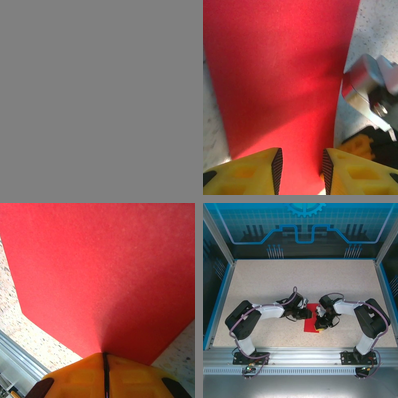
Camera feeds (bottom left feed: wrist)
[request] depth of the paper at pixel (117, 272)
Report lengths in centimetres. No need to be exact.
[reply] approx. 5 centimetres
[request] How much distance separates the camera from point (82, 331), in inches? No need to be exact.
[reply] approx. 4 inches
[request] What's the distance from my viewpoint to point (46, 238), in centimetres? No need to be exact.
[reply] approx. 7 centimetres
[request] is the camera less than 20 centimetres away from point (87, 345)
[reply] yes
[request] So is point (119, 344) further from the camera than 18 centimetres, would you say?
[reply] no
